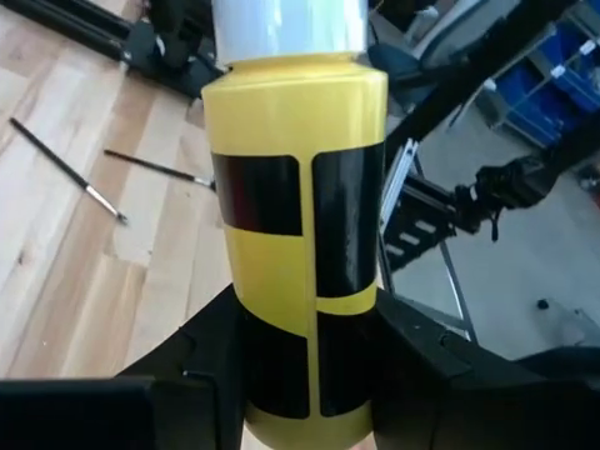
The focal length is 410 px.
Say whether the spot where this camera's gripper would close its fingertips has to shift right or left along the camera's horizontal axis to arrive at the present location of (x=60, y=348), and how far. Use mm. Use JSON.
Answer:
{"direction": "left", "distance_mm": 185}

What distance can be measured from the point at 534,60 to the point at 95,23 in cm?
458.9

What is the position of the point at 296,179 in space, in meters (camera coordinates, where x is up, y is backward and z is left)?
(0.008, -0.072, 0.001)

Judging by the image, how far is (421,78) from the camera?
57.1 cm

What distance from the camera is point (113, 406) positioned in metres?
0.033

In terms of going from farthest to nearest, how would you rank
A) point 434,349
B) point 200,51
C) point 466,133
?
point 466,133 → point 200,51 → point 434,349

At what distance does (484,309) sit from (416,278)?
52.6 cm

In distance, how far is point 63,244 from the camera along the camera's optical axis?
13.45 inches

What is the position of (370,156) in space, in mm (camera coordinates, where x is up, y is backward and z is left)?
(12, -75, -13)

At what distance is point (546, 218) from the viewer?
4.041 m

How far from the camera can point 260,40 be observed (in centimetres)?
7.0

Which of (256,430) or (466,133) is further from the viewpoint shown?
(466,133)

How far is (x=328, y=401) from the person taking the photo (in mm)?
84

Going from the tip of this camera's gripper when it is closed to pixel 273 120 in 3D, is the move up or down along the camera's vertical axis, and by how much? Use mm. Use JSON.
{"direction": "up", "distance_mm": 38}

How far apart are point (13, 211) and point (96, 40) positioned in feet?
0.940

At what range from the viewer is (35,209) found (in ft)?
1.131

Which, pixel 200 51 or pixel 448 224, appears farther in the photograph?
pixel 448 224

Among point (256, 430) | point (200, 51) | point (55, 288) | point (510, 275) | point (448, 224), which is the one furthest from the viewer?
point (510, 275)

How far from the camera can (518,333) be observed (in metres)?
2.470

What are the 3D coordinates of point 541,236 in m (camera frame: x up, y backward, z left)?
(-0.104, -3.653, -2.076)

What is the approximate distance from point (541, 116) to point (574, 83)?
0.366m

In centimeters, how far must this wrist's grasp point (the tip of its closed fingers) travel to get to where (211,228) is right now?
35.9

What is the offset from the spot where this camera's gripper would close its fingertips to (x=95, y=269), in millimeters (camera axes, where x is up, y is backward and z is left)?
(-20, -237, 184)

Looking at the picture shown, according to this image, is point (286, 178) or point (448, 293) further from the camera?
point (448, 293)

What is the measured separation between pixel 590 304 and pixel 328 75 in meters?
4.053

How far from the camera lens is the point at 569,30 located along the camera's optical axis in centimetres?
405.5

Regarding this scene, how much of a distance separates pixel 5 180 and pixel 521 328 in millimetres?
2795
